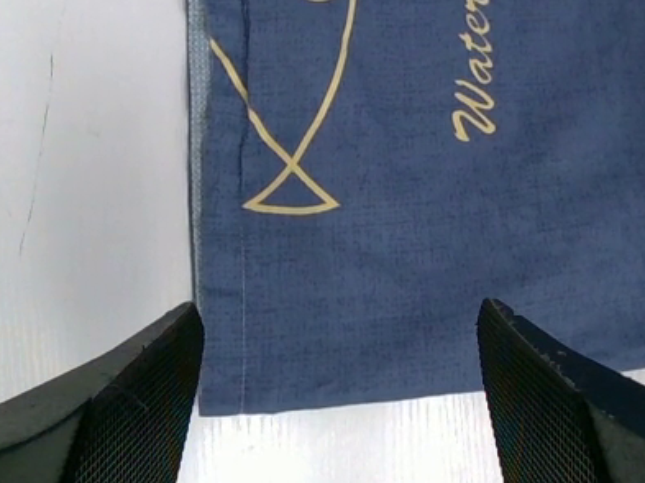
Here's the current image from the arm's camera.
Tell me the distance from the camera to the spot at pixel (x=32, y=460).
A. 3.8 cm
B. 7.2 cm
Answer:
B.
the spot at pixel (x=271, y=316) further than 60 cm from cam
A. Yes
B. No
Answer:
B.
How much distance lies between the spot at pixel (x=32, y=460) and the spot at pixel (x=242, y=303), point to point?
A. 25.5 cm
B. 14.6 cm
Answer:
A.
